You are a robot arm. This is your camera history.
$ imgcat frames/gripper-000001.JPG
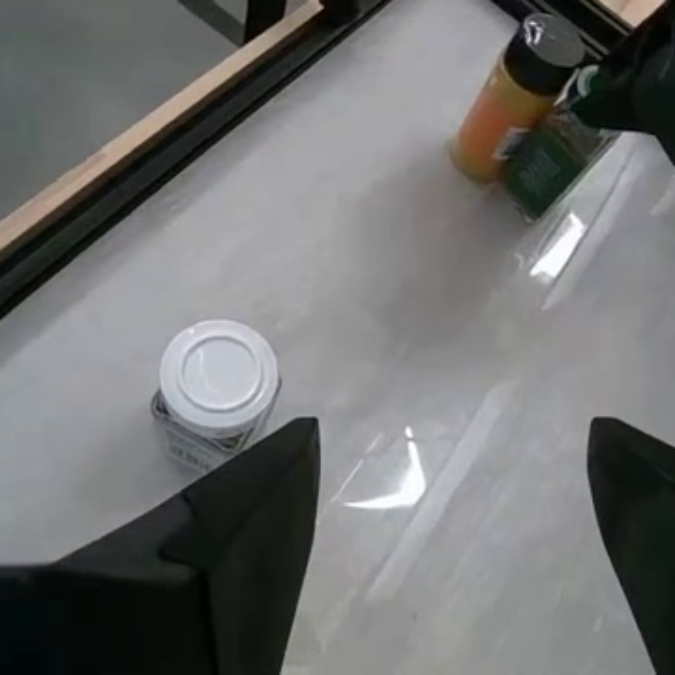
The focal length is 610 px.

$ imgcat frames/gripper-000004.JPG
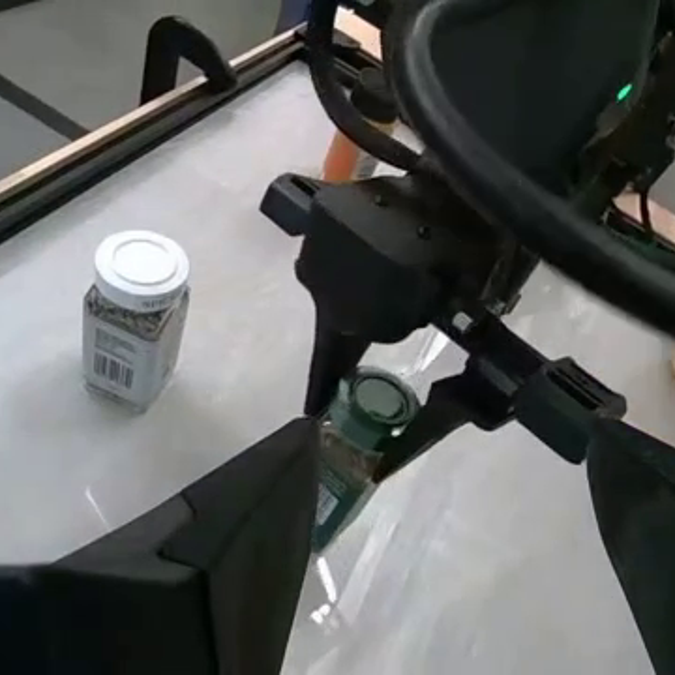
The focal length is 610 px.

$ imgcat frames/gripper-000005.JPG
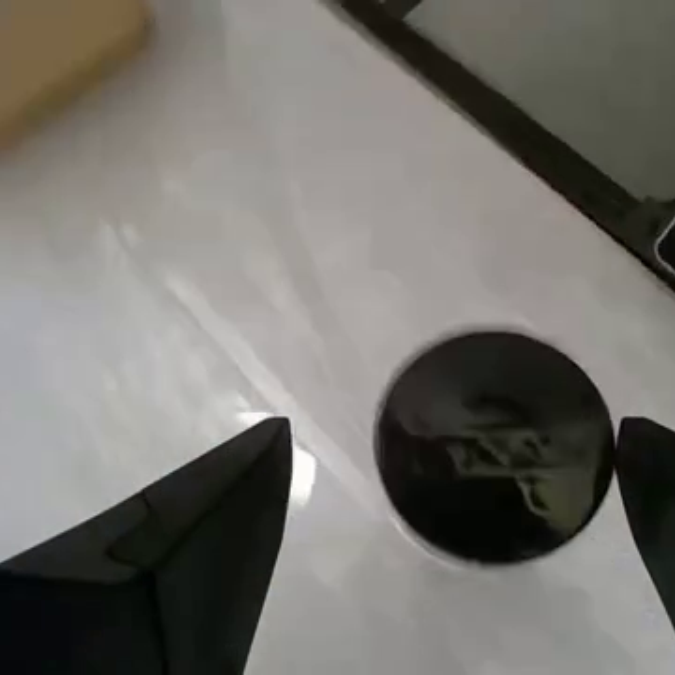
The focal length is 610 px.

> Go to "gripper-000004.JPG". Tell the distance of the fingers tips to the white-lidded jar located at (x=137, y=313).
24.5cm.
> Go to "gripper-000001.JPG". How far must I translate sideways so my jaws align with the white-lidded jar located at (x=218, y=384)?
8.2cm left.
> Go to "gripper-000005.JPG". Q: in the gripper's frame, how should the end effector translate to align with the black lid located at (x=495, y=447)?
0.6cm right, 0.2cm up.
